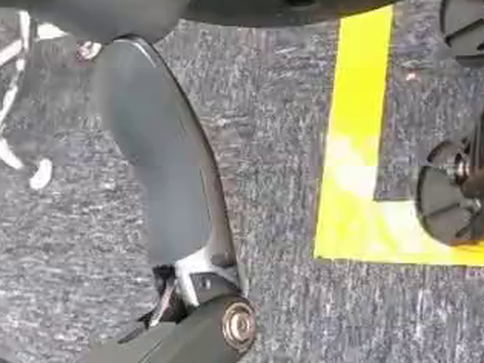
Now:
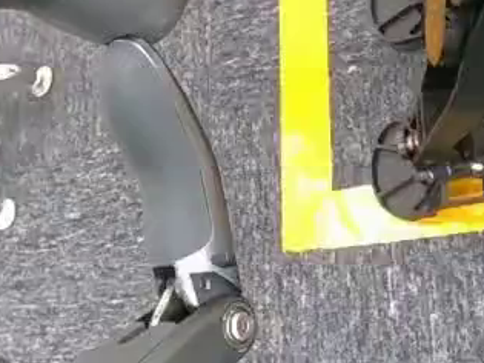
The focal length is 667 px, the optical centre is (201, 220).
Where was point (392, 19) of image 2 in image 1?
[460, 30]
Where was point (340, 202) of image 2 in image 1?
[378, 214]
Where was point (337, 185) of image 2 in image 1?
[378, 196]
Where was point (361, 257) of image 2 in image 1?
[393, 275]
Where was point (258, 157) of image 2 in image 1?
[301, 155]
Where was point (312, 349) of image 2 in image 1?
[330, 360]
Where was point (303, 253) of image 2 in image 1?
[334, 260]
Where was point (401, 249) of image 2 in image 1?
[436, 274]
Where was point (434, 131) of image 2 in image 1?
out of view
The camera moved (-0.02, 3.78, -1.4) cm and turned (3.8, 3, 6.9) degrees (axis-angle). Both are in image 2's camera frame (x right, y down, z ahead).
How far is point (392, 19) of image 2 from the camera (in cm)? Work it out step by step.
Same point in image 1: (460, 30)
Lens distortion: small
Corrected for the turn = (460, 30) rotated by (-3.8, -3, -6.9) degrees = (395, 53)
Shift in y = 53 - 19 = 34 px
Pixels from centre = 53 - 220 = -167 px
Depth = (focal length * move down - pixels from centre * move ahead) / shift = (667 * 3.78 - (-167) * (-1.4)) / 34 = (2521.26 - 233.8) / 34 = 2287.46 / 34 = 67.3 cm
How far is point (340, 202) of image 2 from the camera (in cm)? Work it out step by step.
Same point in image 1: (378, 214)
Lens distortion: small
Corrected for the turn = (378, 214) rotated by (-3.8, -3, -6.9) degrees = (342, 239)
Shift in y = 239 - 202 = 37 px
Pixels from centre = 239 - 220 = 19 px
Depth = (focal length * move down - pixels from centre * move ahead) / shift = (667 * 3.78 - 19 * (-1.4)) / 37 = (2521.26 - (-26.6)) / 37 = 2547.86 / 37 = 68.9 cm
